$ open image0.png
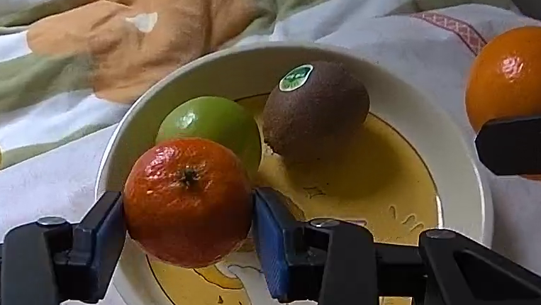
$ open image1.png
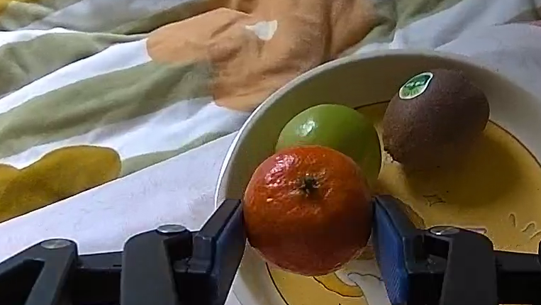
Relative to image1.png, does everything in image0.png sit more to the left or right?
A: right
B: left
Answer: B
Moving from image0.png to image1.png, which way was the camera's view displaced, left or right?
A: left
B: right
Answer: A
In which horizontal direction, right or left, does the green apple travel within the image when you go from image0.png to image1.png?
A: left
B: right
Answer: B
